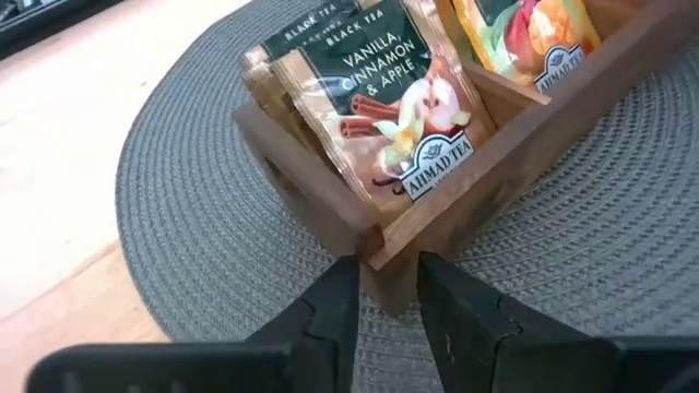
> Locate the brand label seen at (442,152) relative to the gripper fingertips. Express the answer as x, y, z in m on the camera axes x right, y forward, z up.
0.022, 0.018, 0.036
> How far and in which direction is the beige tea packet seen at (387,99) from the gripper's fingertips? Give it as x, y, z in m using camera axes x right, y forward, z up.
0.002, 0.015, 0.054
